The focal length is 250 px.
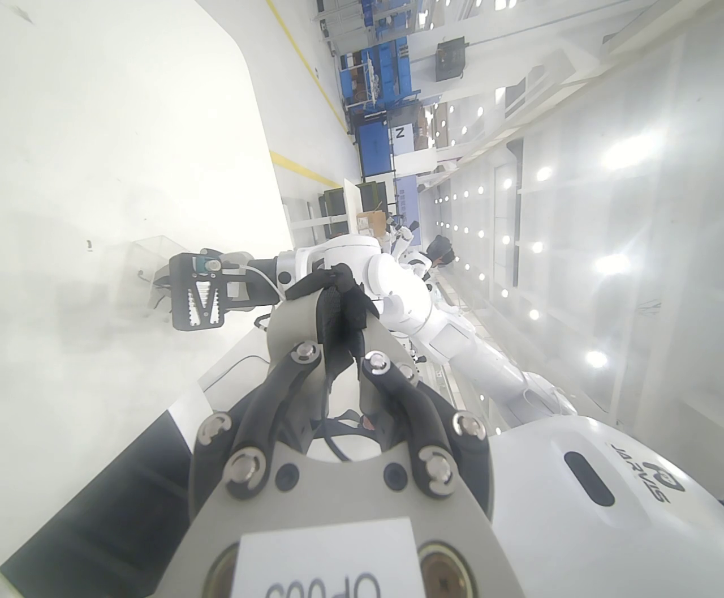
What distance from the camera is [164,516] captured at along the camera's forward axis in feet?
1.850

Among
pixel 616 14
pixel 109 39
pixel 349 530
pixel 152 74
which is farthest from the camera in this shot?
pixel 616 14

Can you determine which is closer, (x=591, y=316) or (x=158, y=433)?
(x=158, y=433)

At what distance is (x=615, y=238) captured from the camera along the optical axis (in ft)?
12.388

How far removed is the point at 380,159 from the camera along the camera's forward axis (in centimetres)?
568.2

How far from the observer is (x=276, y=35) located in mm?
2402

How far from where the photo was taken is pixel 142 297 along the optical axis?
0.308 meters

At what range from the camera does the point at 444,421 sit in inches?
2.96

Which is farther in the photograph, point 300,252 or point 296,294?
point 300,252

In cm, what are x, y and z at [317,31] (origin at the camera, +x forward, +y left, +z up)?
(374.4, 46.4, 392.5)

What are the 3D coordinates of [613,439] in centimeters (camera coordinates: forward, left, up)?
(35.8, -37.6, -20.2)

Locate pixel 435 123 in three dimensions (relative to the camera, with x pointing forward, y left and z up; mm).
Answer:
(5825, -2020, 4007)

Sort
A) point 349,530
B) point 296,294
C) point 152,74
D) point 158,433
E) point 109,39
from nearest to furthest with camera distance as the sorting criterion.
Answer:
point 349,530
point 296,294
point 109,39
point 152,74
point 158,433

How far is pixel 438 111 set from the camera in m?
5.724

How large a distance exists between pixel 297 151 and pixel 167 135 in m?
2.647

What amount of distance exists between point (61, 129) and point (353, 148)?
6404 mm

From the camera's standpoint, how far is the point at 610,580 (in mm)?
254

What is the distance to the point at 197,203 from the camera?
1.340 ft

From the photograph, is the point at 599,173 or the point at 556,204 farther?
the point at 556,204

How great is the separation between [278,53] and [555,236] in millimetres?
5144

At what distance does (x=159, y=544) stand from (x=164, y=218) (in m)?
0.662

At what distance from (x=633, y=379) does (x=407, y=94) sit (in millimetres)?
6112

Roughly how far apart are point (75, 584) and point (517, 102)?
7014 mm
